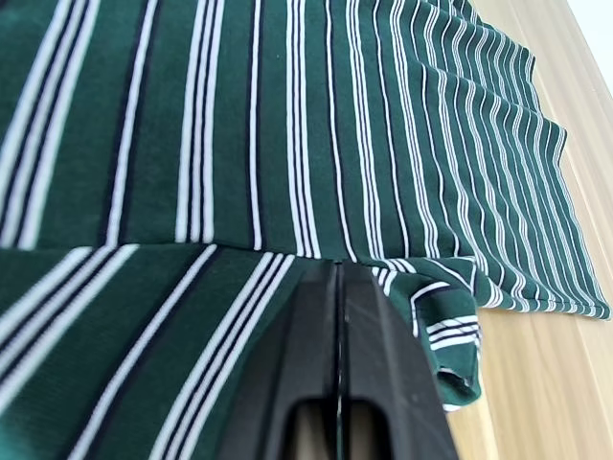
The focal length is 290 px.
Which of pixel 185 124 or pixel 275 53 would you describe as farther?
pixel 275 53

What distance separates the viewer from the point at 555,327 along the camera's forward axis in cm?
22.0

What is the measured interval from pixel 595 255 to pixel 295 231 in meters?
0.370

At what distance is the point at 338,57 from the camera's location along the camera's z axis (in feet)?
0.573

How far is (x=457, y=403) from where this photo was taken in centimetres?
12.1

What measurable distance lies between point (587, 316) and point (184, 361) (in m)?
0.335

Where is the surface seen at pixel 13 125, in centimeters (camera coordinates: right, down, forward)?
(-8.4, -3.4, 8.0)

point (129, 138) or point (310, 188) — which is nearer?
point (129, 138)

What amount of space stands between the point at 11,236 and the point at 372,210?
133 millimetres

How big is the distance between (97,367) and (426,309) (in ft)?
0.372

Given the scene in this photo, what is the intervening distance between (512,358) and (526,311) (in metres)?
0.042

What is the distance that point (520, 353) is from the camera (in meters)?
0.186

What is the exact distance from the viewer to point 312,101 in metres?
0.151

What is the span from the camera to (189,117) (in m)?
0.111

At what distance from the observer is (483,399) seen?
0.155 m

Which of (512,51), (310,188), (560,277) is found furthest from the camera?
(512,51)

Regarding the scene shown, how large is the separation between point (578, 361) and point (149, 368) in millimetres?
298

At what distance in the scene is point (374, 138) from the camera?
0.171m

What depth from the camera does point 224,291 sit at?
0.298ft

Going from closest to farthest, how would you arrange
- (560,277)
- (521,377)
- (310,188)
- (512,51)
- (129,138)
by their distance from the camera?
(129,138)
(310,188)
(521,377)
(560,277)
(512,51)

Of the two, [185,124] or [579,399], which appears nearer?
[185,124]

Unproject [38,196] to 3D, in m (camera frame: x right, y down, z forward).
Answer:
(-0.074, -0.013, 0.078)

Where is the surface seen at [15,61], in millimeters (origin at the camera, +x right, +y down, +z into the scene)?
(-89, -55, 84)
